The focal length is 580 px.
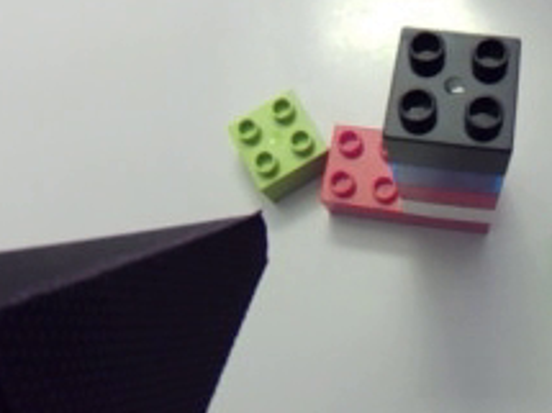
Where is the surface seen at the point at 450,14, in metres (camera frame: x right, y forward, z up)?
(0.077, 0.240, 0.085)

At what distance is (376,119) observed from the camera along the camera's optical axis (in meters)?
0.238

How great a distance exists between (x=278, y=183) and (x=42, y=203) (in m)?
0.127

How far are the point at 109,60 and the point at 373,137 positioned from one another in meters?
0.148

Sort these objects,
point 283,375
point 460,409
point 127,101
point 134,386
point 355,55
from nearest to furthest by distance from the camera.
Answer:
point 134,386
point 460,409
point 283,375
point 355,55
point 127,101

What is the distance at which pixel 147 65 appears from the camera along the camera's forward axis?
0.277 m

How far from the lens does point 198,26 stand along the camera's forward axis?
0.274 meters

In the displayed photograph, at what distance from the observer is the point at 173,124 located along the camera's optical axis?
264mm

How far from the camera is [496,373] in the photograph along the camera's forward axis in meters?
0.200

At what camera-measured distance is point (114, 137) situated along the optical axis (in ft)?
0.889

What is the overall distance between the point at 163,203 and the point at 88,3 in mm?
128

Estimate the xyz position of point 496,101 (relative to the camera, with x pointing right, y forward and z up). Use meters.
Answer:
(0.051, 0.128, 0.024)

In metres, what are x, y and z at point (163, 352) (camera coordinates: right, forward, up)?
(-0.018, 0.088, -0.023)

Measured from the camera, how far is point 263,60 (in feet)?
0.852

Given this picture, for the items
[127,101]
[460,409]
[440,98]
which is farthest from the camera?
[127,101]

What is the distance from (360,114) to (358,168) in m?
0.035

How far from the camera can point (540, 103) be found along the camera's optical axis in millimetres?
219

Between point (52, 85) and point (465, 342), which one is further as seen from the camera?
point (52, 85)

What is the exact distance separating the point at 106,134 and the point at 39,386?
0.225m

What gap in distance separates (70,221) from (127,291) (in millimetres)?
203

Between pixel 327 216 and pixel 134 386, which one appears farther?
pixel 327 216

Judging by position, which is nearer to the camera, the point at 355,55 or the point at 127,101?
the point at 355,55

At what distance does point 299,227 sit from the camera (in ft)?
0.772
